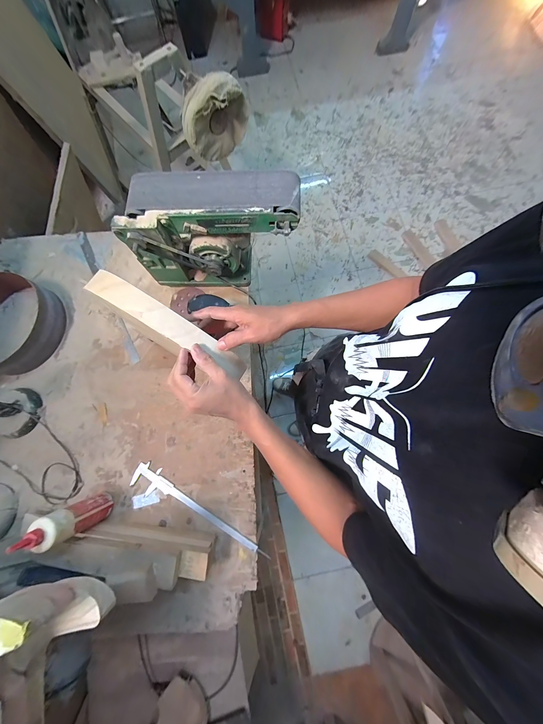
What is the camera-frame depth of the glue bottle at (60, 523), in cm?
57.3
